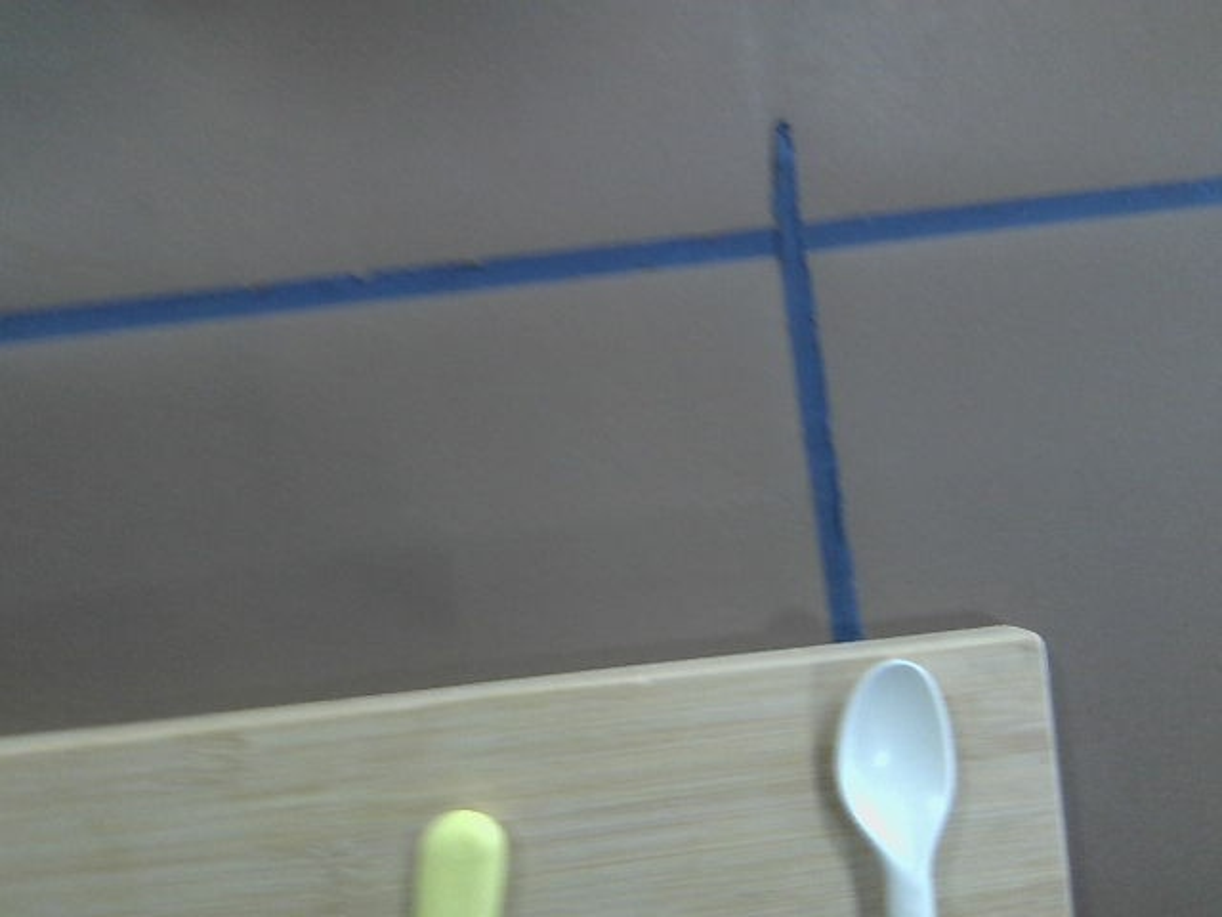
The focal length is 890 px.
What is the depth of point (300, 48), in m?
0.27
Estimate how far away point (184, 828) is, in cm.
23.5
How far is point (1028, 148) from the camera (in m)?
0.29
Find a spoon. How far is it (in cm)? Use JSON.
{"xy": [898, 740], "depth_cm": 24.7}
